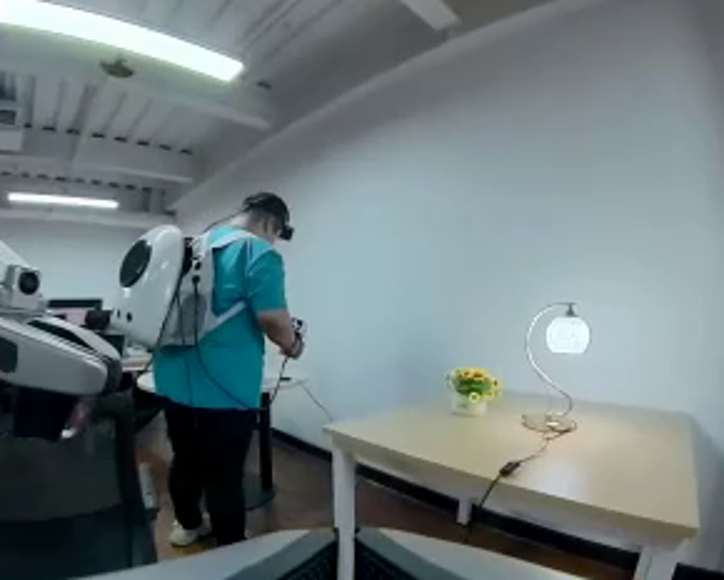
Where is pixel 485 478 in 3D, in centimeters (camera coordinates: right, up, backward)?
(26.9, -39.8, -72.2)

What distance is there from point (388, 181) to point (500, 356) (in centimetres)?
123.7

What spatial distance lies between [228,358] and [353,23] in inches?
91.24

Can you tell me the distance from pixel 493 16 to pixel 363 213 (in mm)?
1368

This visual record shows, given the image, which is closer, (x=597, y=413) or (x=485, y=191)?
(x=597, y=413)

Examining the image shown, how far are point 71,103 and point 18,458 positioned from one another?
3.69 m

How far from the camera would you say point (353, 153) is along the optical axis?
2519 mm

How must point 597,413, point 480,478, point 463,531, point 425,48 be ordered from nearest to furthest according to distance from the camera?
point 480,478
point 597,413
point 463,531
point 425,48

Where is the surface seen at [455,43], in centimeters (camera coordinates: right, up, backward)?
(52.3, 139.2, -194.6)

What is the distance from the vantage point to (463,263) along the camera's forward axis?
1.89m

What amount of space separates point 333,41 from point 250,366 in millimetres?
2368

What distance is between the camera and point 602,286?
4.626 feet

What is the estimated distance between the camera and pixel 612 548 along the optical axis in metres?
1.23

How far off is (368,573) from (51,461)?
0.81 m

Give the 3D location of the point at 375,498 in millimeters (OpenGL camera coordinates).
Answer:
(84, -1189, -1945)

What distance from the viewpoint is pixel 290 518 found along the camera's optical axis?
67.81 inches

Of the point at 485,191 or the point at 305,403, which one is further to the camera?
the point at 305,403

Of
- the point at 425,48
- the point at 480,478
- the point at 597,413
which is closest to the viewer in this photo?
the point at 480,478

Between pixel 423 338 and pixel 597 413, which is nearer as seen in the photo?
pixel 597 413

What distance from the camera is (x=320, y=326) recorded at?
259.8cm

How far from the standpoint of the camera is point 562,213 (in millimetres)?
1556

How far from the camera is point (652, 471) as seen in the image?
66.7 centimetres

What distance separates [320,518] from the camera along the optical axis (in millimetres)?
1725
